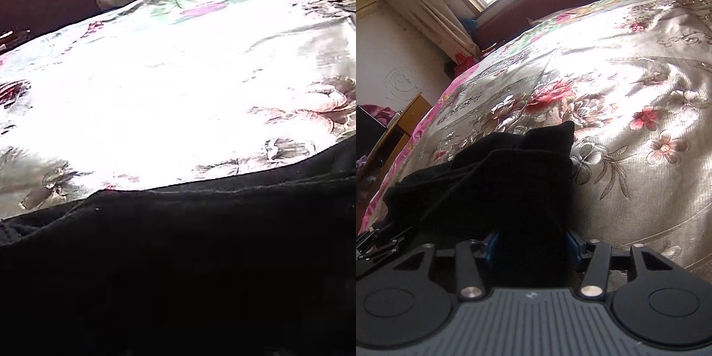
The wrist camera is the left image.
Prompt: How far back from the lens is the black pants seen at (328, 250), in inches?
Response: 6.3

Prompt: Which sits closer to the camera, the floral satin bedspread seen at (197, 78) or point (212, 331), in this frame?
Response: point (212, 331)

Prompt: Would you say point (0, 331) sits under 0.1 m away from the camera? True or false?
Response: False

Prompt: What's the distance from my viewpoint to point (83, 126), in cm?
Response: 45.6

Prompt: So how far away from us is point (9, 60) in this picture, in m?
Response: 1.100

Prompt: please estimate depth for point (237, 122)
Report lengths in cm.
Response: 37.9

